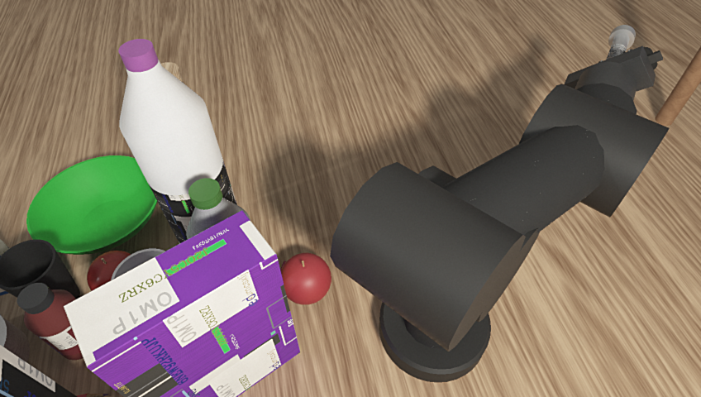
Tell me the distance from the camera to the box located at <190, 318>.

About 37.3 centimetres

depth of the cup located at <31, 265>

About 58.0 centimetres

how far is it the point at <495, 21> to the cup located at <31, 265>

About 97.5 centimetres

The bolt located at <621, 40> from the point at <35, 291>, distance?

About 76.7 centimetres

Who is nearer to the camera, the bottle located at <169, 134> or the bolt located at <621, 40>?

The bottle

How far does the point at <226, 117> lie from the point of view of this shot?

About 83.5 centimetres

